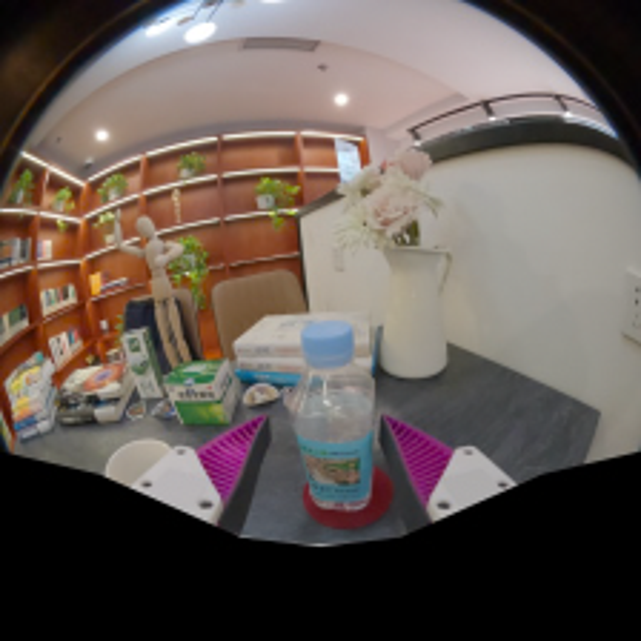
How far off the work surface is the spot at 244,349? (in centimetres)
6.9 cm

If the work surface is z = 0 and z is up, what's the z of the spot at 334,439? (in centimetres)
11.9 cm

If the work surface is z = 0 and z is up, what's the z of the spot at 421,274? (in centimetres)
16.8 cm

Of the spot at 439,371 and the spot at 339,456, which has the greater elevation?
The spot at 339,456

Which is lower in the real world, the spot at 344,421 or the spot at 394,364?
The spot at 394,364

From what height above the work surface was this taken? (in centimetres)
22.5 cm

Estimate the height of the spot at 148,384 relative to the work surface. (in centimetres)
3.4 cm

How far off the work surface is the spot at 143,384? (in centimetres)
3.5 cm

